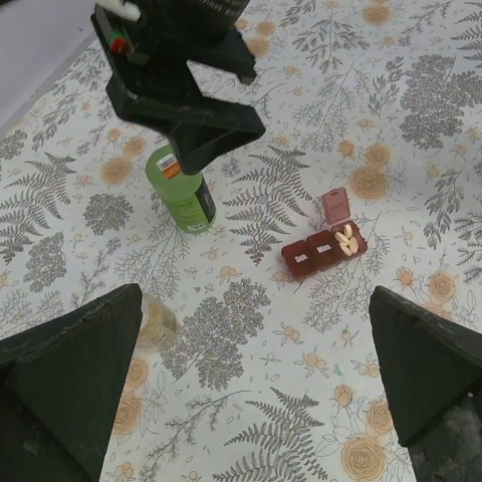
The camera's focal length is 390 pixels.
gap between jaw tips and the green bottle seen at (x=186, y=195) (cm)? The green bottle seen at (x=186, y=195) is located 25 cm from the end effector's fingertips.
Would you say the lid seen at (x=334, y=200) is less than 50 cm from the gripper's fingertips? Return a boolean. True
